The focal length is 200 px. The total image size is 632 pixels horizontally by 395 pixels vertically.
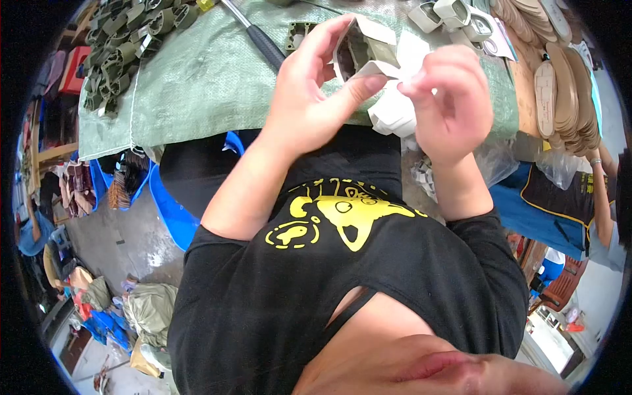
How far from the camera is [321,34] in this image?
0.116 metres

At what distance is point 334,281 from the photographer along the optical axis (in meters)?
0.183

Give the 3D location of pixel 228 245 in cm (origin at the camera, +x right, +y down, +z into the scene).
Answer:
(-12.0, 5.8, 23.4)

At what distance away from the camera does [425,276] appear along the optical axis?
173mm

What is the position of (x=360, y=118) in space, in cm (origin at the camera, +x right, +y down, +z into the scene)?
(5.8, -12.5, 29.4)

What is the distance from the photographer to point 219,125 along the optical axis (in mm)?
263

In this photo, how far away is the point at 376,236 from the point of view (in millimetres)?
217

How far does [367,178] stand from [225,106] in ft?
1.009

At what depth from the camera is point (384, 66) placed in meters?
0.110

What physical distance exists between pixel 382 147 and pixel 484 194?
24.5 centimetres

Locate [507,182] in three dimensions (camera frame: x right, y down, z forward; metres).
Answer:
(1.002, -0.095, 0.763)

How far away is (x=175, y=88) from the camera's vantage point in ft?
0.736

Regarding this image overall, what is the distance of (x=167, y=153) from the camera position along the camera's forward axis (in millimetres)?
421

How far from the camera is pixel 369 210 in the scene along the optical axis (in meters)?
0.248
